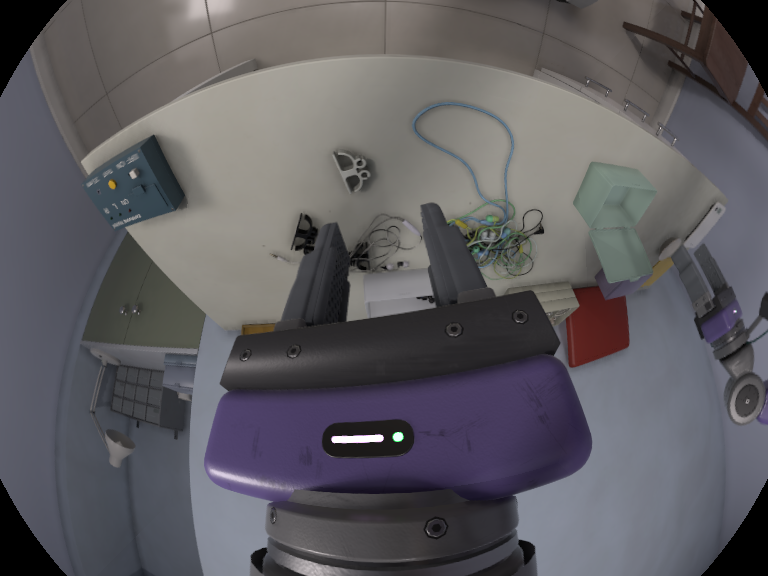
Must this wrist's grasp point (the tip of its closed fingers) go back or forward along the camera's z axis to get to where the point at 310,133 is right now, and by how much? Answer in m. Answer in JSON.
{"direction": "forward", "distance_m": 0.083}

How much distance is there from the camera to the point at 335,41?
22.69 inches

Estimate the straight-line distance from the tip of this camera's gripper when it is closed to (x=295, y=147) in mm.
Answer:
183

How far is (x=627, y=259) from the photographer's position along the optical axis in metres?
0.287

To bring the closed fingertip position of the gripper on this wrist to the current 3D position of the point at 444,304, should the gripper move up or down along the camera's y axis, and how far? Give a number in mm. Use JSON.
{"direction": "down", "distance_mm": 38}

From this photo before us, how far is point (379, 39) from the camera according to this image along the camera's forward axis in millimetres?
585

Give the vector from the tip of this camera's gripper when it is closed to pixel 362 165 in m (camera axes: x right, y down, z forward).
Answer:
(-0.024, -0.105, 0.117)

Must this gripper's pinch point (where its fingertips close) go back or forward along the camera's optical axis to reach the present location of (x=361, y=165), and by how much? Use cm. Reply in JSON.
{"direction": "forward", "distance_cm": 11.8}

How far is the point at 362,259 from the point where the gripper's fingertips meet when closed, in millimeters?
262

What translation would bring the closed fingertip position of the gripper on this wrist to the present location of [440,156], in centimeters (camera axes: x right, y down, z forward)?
(6.7, -12.3, 12.3)

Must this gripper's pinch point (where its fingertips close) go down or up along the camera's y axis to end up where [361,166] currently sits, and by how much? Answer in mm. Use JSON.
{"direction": "up", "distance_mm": 104}

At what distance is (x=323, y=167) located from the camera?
0.273 metres

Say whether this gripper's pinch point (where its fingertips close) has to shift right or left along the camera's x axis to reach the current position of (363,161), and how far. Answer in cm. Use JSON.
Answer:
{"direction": "left", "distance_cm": 2.2}

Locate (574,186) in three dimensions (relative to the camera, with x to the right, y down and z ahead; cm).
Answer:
(29.9, -15.9, 30.6)

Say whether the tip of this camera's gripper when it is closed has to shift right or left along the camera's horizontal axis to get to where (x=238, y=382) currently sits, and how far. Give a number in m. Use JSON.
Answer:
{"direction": "left", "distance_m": 0.041}

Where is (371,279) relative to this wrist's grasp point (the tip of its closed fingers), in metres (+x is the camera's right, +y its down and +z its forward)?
(-0.021, 0.018, 0.303)

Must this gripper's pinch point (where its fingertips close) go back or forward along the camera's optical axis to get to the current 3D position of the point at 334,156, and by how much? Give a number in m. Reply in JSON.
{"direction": "forward", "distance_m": 0.103}
